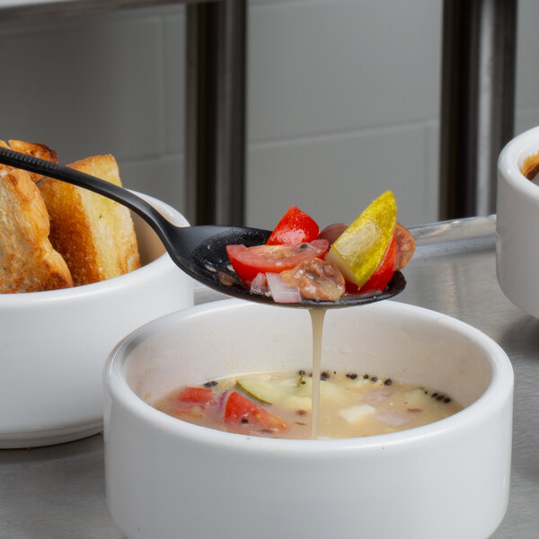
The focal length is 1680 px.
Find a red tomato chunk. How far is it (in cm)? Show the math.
Pixel: (271, 258)
Edges: (232, 264), (329, 247)
Size in the image = √((329 - 232)² + (264 - 247)²) = 98 px
Actual size ≈ 3.2 cm
Depth = focal length × actual size / size in the image = 1680 × 3.2 / 98 = 54.9 cm
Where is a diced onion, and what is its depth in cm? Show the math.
Pixel: (282, 289)
Edges: (266, 276), (300, 302)
Size in the image = √((300 - 266)² + (302 - 276)²) = 43 px
Actual size ≈ 1.3 cm
Depth = focal length × actual size / size in the image = 1680 × 1.3 / 43 = 50.8 cm
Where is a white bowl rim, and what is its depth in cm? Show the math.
Pixel: (304, 446)
Edges: (110, 393), (509, 393)
Size in the image = 509 - 110 = 399 px
Actual size ≈ 11.4 cm
Depth = focal length × actual size / size in the image = 1680 × 11.4 / 399 = 48.0 cm
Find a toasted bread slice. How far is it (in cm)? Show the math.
Pixel: (91, 225)
Edges: (72, 163), (107, 278)
Size in the image = √((107 - 72)² + (278 - 163)²) = 120 px
Actual size ≈ 4.3 cm
Depth = focal length × actual size / size in the image = 1680 × 4.3 / 120 = 60.2 cm
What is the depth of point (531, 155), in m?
0.671
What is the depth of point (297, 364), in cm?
58.6
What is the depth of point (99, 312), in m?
0.549
